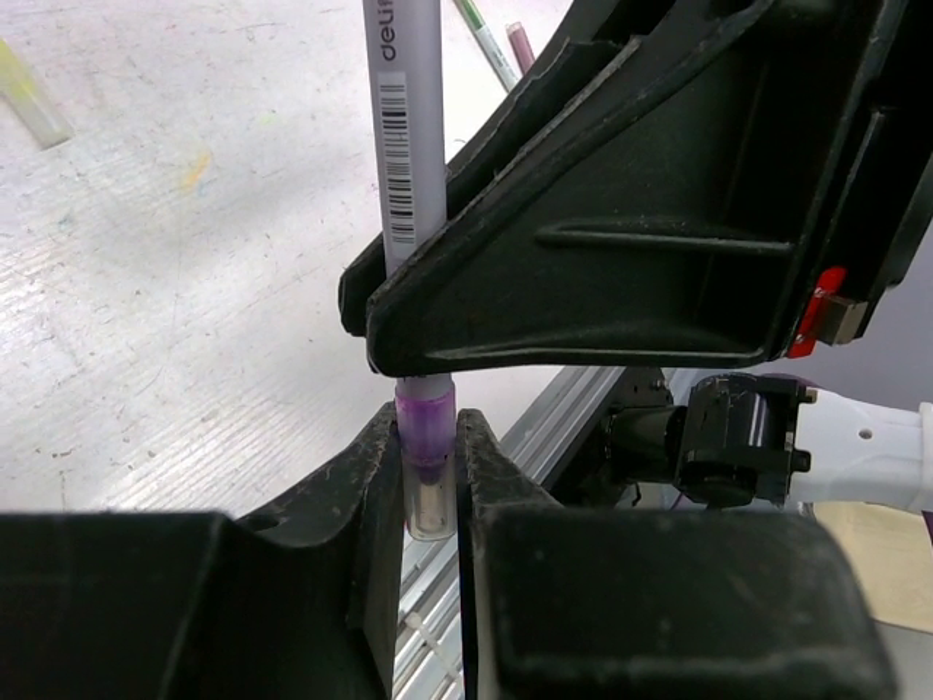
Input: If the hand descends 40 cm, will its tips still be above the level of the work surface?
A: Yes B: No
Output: B: No
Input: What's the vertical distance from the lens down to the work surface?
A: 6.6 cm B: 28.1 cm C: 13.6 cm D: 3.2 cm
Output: B: 28.1 cm
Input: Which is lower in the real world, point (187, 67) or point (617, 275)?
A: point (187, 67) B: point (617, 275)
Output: A: point (187, 67)
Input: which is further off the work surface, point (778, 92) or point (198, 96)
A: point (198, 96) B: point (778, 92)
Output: B: point (778, 92)
